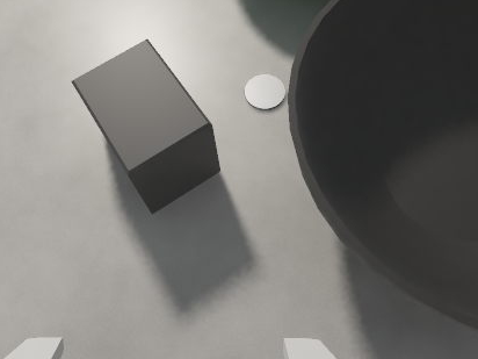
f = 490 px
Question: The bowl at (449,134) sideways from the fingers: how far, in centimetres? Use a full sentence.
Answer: To be in line with the bowl at (449,134), the fingertips should slide 13.3 cm to the right.

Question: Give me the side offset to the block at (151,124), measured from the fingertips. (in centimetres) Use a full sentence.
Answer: Compared with the fingertips, the block at (151,124) sits off to the side by 1.7 cm to the left.

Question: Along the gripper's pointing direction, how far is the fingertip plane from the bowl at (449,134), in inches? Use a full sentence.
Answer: For the fingertips to be even with the bowl at (449,134), the arm must advance 5.6 in.

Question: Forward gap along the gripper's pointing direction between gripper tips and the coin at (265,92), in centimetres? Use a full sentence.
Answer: Only counting the approach direction, the coin at (265,92) is forward of the fingertip plane by 17.1 cm.

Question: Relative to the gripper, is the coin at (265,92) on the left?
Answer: No.

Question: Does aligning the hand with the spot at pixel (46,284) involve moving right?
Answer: No.

